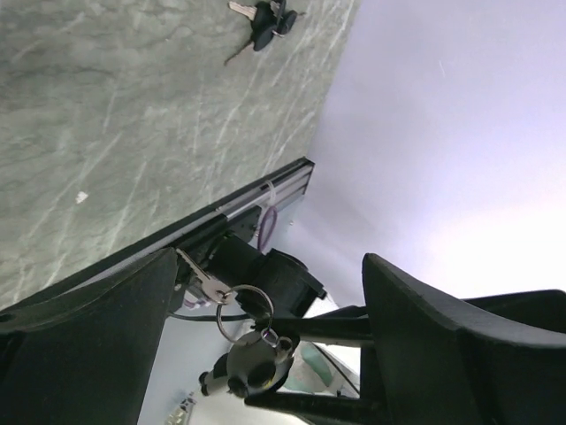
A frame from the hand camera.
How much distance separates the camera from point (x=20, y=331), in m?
0.062 m, roughly.
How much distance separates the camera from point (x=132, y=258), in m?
0.340 m, roughly.
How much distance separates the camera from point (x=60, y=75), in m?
0.195 m, roughly.
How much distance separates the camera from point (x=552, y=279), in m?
0.549 m, roughly.
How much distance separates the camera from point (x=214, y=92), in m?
0.319 m, roughly.
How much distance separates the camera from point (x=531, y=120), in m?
0.484 m, roughly.
